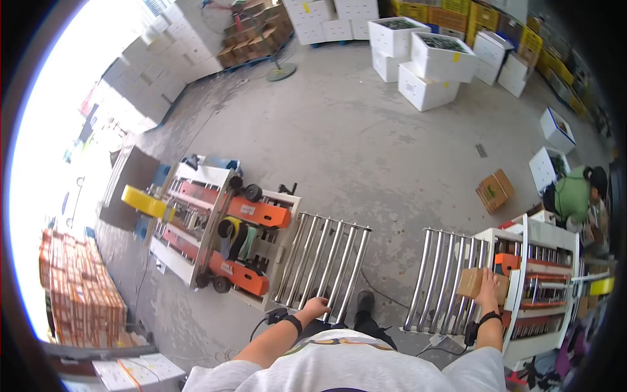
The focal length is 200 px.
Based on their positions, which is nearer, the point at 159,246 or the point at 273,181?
the point at 159,246

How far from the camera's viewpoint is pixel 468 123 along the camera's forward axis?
1330mm

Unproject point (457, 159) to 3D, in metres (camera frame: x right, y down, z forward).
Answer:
(1.105, -0.385, 1.264)

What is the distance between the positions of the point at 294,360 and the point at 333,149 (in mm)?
1516

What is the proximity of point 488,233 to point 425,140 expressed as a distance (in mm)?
998

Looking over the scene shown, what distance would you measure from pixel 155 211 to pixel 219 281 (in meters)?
0.399

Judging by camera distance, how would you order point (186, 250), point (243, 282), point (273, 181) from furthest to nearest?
point (273, 181) > point (186, 250) > point (243, 282)

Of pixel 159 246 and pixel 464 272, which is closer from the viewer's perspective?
pixel 464 272

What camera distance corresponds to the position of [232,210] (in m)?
0.826

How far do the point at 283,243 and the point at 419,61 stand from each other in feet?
5.485

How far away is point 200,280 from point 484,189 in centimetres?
173.3

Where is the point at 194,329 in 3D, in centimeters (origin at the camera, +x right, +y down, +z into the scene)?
(-109.6, 109.4, 132.2)

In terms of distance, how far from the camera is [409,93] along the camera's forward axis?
1.458 meters

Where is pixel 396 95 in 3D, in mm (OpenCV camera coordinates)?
(766, -1079, 1589)

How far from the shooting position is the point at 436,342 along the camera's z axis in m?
0.905

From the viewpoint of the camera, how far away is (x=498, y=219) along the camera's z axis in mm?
1013

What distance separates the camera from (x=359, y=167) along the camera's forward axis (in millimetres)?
1467

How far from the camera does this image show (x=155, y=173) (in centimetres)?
188.0

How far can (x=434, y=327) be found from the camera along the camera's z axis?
55.9cm

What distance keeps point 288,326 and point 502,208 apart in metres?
1.546

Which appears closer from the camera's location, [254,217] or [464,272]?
[464,272]

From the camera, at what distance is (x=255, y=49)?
198.4 centimetres

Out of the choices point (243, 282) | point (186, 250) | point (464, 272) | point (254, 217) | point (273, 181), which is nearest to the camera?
point (464, 272)
